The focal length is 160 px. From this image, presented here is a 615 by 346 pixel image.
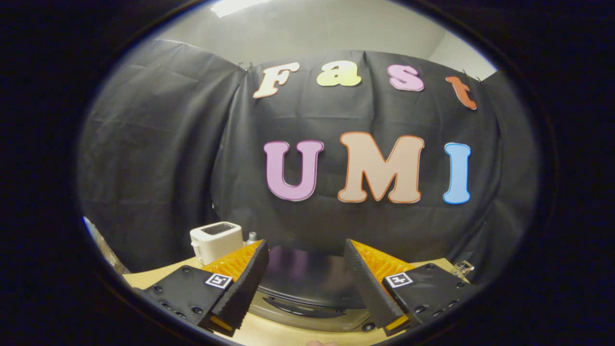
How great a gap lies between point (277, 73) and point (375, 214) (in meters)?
1.041

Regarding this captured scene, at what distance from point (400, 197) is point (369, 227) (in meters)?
0.194

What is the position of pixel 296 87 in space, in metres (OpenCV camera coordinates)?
(-0.078, -0.556, 0.694)

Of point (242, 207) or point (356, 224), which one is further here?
point (242, 207)

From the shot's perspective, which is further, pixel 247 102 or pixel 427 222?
pixel 247 102

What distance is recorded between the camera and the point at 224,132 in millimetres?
789

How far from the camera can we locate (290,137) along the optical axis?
0.687 m

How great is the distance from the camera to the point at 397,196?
57.2 centimetres

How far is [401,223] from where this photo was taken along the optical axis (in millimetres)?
567

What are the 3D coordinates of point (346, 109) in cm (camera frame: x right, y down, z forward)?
(15.2, -34.6, 61.0)

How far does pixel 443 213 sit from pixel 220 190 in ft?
3.715

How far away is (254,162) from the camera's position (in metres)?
0.742

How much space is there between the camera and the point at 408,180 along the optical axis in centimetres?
55.6

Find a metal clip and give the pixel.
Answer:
(462, 267)

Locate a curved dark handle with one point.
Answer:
(302,307)

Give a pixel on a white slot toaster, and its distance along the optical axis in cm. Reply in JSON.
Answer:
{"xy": [216, 239], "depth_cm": 40.9}

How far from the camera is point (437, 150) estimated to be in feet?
1.649

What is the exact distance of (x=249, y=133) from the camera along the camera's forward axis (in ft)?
2.497

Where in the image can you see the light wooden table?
[158, 276]

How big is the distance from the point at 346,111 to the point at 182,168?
0.840 metres
